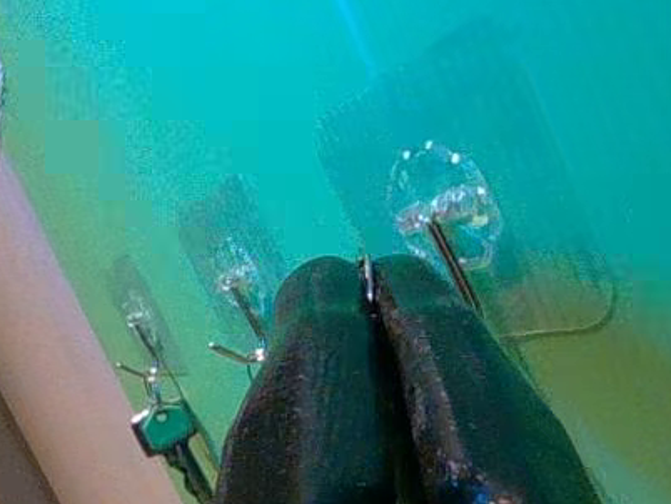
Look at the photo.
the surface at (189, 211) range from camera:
211 mm
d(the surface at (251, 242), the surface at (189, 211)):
32 mm
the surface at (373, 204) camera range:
142 mm
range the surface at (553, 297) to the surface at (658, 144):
33 mm
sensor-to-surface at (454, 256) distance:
130 mm
